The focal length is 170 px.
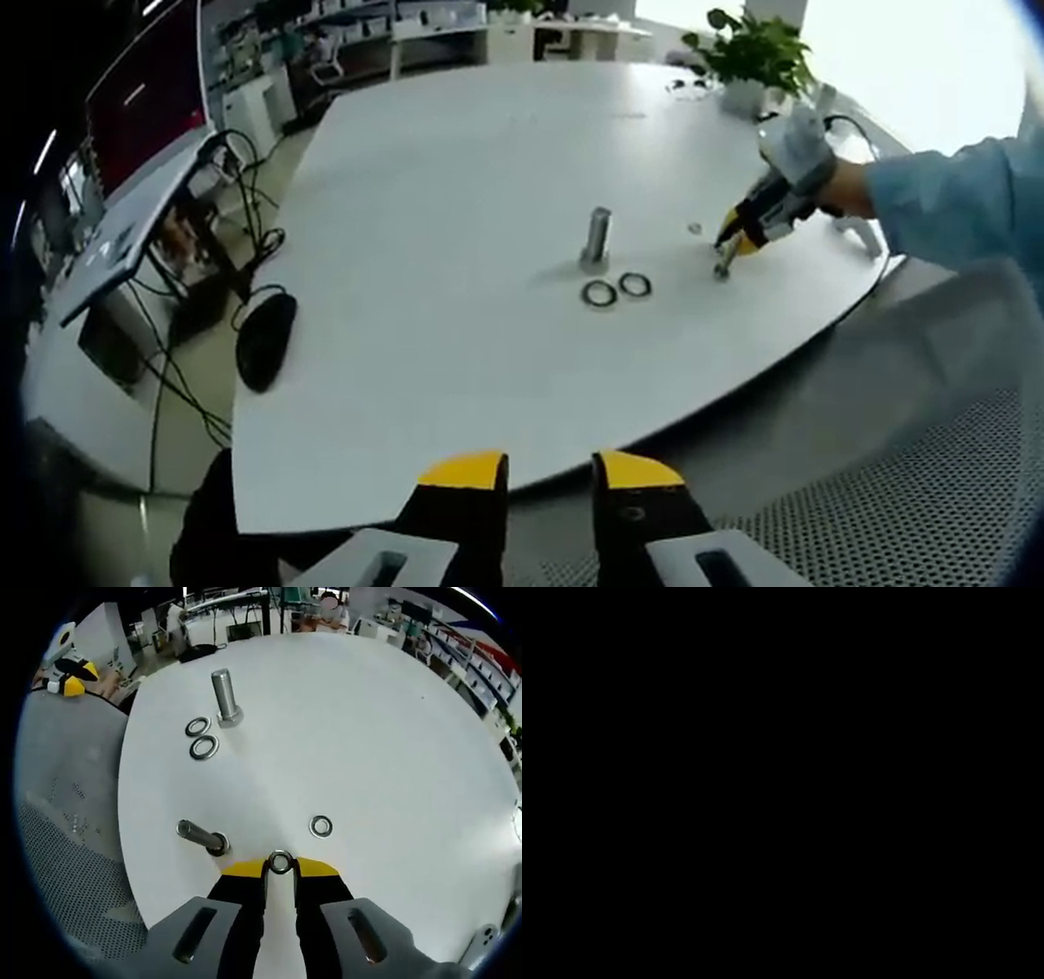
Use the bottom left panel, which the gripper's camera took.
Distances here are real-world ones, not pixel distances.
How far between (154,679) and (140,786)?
1.188 ft

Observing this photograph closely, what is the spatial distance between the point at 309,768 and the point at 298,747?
2.8 centimetres

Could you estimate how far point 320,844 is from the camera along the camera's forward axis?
0.130 meters

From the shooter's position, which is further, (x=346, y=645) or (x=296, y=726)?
(x=346, y=645)

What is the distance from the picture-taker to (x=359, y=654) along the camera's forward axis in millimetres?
355

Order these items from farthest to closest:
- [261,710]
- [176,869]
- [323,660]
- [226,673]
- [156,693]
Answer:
1. [323,660]
2. [156,693]
3. [261,710]
4. [226,673]
5. [176,869]

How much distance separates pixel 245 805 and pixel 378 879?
13.5 cm

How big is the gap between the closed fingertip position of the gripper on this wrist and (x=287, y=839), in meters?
0.012

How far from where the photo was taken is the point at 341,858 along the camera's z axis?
123 mm

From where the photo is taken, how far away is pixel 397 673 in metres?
0.314

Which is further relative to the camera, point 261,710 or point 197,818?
point 261,710

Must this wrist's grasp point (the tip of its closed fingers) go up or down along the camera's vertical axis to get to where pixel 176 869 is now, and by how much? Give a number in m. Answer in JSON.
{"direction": "down", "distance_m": 0.019}

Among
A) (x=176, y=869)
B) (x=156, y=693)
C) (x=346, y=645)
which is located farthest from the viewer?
(x=346, y=645)

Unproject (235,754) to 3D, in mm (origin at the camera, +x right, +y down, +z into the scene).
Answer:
(-40, -30, 174)

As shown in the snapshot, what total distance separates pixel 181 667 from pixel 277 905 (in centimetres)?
51.4

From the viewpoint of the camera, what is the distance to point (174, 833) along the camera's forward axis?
0.443 feet

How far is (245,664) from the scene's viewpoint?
0.291m

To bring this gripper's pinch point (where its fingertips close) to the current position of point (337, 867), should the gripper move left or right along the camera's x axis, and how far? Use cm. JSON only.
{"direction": "right", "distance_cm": 4.0}

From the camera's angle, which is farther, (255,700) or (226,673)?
(255,700)

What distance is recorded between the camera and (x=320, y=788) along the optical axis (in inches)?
6.05

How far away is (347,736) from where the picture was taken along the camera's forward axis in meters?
0.185

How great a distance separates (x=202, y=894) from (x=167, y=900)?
39mm

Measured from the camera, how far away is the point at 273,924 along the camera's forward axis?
3.92 inches

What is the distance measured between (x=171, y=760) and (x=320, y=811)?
16.9 centimetres

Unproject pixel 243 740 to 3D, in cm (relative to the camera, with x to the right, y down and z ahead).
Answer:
(-3.3, -4.8, 18.4)

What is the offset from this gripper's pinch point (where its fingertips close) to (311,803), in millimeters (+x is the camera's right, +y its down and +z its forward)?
(21, -39, 19)

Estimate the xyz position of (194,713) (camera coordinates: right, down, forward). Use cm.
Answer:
(-11.3, -10.0, 21.4)
